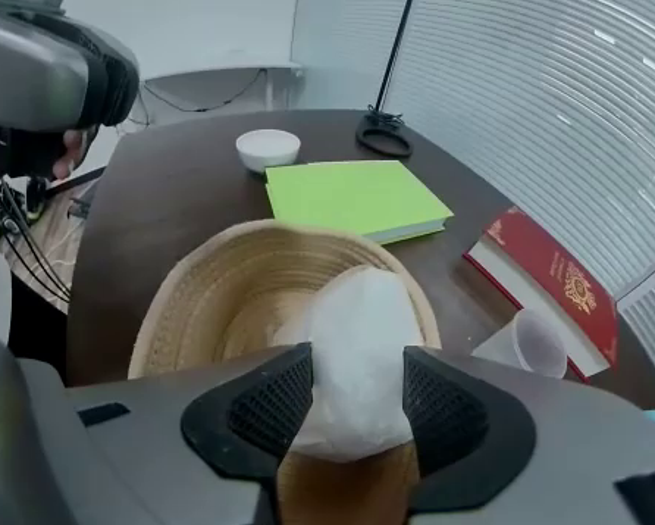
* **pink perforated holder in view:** no
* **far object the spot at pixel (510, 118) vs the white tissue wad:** spot at pixel (510, 118)
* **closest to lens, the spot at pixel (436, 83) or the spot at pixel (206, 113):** spot at pixel (436, 83)
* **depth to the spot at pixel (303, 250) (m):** 0.17
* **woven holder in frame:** yes
